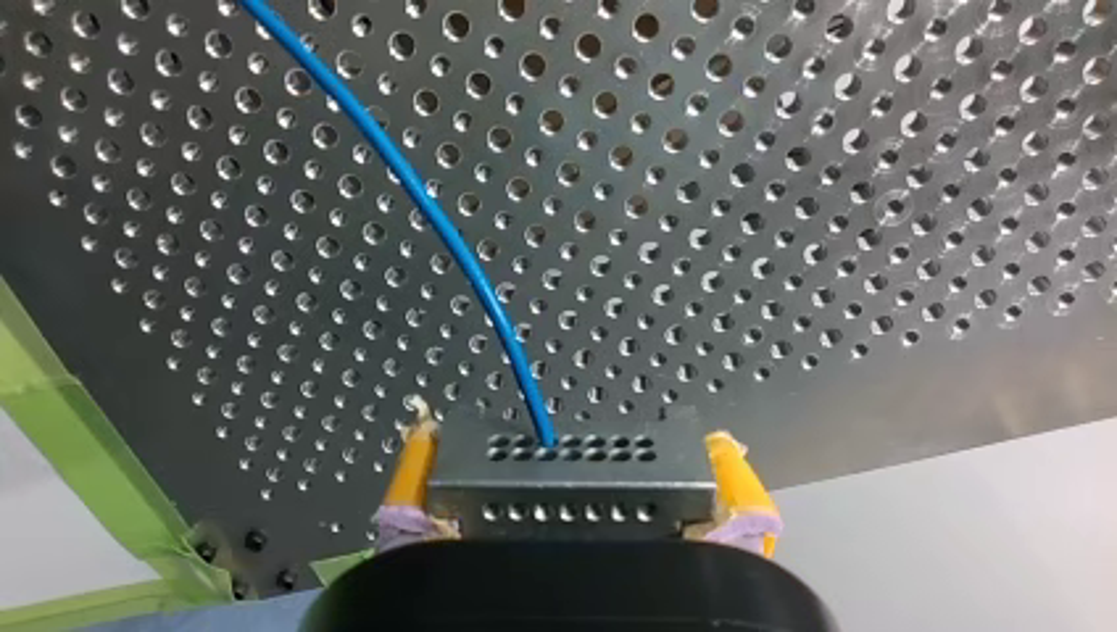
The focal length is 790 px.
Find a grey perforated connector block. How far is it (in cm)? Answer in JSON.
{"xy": [617, 485], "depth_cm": 10.9}
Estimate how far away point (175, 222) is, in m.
0.31
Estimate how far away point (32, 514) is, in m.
0.40
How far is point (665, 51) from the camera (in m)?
0.27
